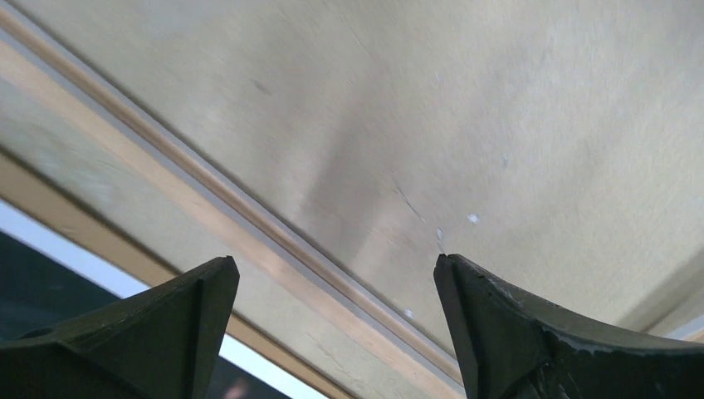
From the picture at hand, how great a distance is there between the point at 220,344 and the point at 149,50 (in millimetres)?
140

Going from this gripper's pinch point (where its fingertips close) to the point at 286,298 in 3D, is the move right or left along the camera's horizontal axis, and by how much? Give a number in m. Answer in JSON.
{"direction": "left", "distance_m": 0.035}

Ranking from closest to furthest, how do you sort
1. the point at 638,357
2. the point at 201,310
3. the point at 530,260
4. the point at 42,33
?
the point at 638,357, the point at 201,310, the point at 42,33, the point at 530,260

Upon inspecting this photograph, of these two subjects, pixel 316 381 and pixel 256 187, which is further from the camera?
pixel 316 381

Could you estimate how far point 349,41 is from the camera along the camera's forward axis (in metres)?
0.172

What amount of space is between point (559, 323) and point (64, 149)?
0.227 m

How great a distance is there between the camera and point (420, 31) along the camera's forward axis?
0.172 meters

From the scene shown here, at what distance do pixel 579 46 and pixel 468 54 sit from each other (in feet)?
0.185

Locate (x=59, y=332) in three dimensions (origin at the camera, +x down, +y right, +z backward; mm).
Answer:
(26, -60, -71)

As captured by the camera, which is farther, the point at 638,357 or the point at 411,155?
the point at 411,155

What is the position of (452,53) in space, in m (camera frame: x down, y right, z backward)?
(-0.074, 0.047, -0.176)

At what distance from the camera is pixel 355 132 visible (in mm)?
185

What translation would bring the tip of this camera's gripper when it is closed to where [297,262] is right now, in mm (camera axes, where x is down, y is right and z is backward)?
(9, -27, -57)

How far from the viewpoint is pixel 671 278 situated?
8.66 inches

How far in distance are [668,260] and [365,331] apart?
191mm

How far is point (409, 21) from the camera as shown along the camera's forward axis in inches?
6.72

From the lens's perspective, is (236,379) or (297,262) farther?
(236,379)

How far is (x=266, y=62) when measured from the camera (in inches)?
6.83

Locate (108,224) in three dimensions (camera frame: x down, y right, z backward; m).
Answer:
(0.012, -0.137, -0.194)

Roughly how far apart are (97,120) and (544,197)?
24.1cm

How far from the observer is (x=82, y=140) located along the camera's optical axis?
0.592 ft

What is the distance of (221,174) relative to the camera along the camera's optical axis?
189 mm

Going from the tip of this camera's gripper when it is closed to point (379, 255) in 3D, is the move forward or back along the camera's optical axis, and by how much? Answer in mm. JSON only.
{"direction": "forward", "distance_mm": 58}

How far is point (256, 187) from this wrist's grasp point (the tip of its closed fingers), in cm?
7.1

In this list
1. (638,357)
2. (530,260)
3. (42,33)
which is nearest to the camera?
(638,357)

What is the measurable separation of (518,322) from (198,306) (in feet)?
0.303

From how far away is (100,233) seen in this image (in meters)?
0.194
